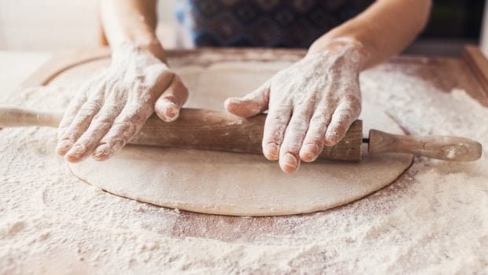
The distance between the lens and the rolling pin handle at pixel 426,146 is 84 centimeters.
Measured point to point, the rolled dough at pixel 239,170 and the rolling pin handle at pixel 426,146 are 21 centimeters apart.
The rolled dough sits 83 centimeters from the camera.
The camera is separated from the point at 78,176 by 81 centimeters.
